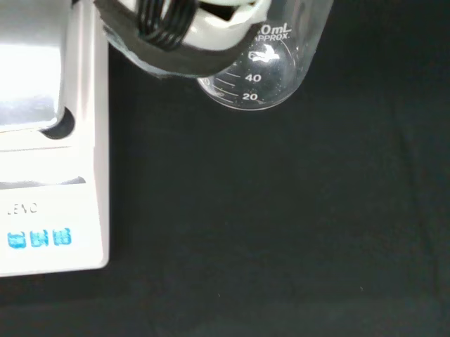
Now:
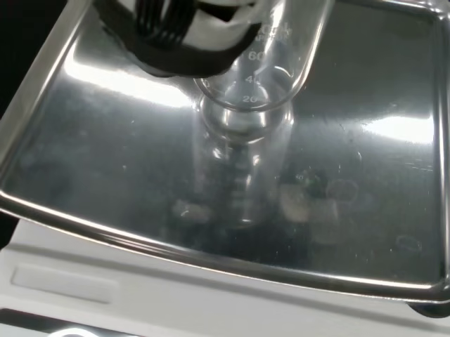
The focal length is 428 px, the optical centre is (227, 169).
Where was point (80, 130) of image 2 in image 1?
out of view
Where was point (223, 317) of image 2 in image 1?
out of view
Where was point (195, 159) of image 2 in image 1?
out of view
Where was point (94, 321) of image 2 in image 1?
out of view
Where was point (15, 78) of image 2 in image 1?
out of view
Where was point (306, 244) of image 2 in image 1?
out of view
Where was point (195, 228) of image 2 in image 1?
out of view
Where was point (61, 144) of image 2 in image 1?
out of view
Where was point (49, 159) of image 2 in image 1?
out of view
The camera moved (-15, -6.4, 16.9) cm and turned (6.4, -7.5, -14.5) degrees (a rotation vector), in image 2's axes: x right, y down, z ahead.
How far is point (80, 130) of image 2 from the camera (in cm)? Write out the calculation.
Same point in image 1: out of view, so can't triangulate
Depth ≈ 18.6 cm
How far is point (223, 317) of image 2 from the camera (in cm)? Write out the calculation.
Same point in image 1: out of view, so can't triangulate
Depth ≈ 16.3 cm
